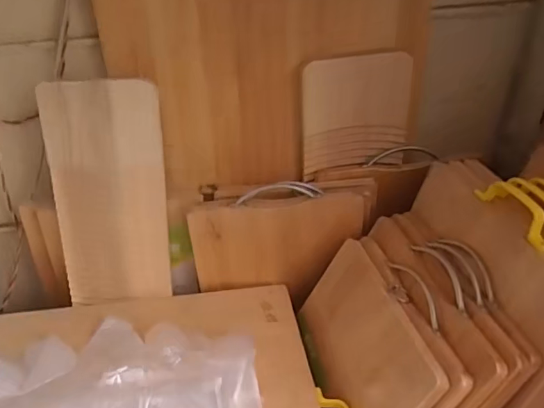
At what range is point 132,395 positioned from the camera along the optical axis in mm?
520

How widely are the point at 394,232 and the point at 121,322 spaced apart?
40.8 cm

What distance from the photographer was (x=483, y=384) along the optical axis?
49.5 centimetres

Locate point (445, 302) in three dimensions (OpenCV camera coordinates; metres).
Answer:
(0.200, 0.113, 0.565)

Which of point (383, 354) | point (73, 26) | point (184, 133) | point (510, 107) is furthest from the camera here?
point (510, 107)

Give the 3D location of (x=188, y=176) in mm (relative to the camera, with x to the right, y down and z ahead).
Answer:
(-132, -44, 753)

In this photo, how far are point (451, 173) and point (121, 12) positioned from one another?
0.49 metres

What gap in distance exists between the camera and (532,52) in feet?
2.43

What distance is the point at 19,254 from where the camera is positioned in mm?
776

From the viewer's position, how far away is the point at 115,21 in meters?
0.62

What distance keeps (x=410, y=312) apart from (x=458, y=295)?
0.188 ft

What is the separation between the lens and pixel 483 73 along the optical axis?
78.7 centimetres

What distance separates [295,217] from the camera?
709 millimetres

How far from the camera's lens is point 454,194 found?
2.110 feet

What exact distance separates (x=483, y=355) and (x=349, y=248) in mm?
225

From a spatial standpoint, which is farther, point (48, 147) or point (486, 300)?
point (48, 147)

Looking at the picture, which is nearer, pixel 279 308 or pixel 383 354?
pixel 383 354

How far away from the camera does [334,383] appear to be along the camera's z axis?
2.158 feet

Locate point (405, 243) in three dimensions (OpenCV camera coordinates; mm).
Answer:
(177, 53, 652)

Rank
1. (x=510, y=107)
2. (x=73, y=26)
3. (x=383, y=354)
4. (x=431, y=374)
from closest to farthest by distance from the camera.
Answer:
1. (x=431, y=374)
2. (x=383, y=354)
3. (x=73, y=26)
4. (x=510, y=107)

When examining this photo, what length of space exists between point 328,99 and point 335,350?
0.36 m

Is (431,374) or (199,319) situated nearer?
(431,374)

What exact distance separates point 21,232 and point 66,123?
237mm
